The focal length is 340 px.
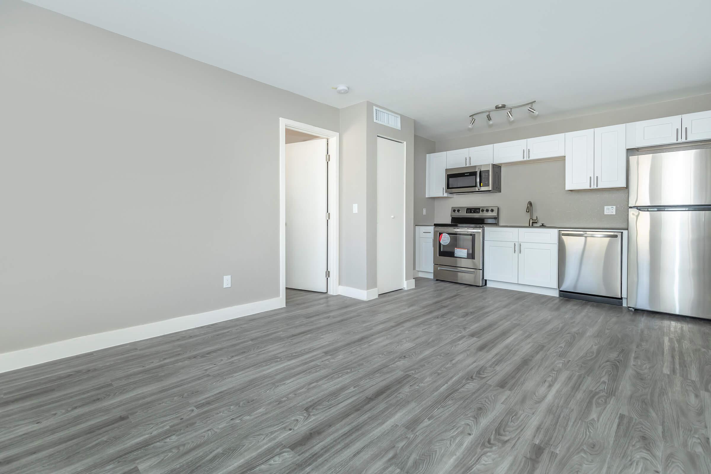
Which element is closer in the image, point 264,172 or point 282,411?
point 282,411

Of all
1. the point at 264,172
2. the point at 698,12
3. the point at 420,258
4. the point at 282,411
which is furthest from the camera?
the point at 420,258

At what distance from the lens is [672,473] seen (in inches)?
53.4

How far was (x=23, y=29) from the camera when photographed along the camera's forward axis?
2289mm

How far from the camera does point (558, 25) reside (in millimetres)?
2545

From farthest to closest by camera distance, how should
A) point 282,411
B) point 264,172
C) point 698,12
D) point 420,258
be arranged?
point 420,258, point 264,172, point 698,12, point 282,411

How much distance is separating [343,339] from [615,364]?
2.00 meters

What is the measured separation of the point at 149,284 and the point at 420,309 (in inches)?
106

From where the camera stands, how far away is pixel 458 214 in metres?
5.97

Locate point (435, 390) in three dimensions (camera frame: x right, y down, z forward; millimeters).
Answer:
(478, 917, 2020)

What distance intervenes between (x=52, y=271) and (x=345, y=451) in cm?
242

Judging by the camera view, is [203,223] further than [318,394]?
Yes

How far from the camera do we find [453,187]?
5.64m

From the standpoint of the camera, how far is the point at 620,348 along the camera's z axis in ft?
8.86

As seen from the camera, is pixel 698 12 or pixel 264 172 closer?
pixel 698 12

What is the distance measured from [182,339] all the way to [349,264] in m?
2.15

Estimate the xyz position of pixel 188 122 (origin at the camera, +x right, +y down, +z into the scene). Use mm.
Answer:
(-1520, -1045, 3070)

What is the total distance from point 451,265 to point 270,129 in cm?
340

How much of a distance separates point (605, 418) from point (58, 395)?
9.88 feet

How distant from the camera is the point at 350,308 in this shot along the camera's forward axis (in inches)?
151

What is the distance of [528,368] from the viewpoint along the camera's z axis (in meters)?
2.31

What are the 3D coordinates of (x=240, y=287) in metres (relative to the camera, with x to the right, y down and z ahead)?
(-1.19, 0.53, 3.49)

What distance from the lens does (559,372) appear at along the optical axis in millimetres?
2264
